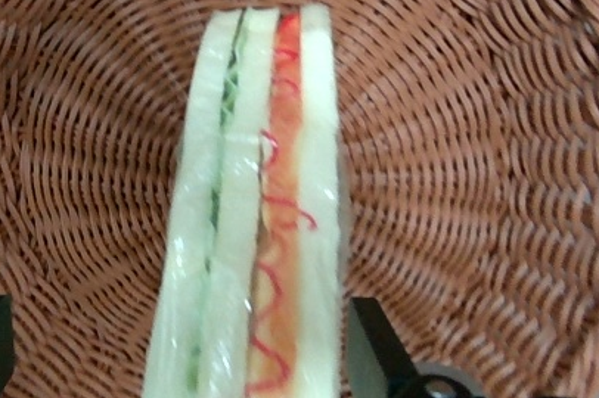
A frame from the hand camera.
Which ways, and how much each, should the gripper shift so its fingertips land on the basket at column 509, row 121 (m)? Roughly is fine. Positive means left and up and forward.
-0.13, 0.04, 0.08
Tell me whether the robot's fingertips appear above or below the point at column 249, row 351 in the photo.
above
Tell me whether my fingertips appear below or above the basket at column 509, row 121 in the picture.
below
